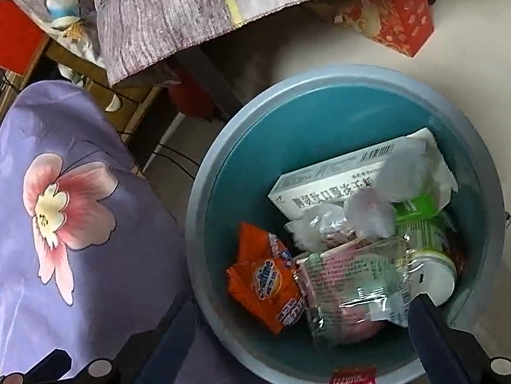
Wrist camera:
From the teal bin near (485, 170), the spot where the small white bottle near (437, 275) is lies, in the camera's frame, 1.1 cm to the left, 7.2 cm down and 5.1 cm forward.
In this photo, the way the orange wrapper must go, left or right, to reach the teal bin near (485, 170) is right.
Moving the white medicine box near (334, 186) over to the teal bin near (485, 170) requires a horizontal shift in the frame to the right.
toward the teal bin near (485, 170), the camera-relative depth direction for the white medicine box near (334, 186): closer
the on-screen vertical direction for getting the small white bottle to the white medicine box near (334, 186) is up
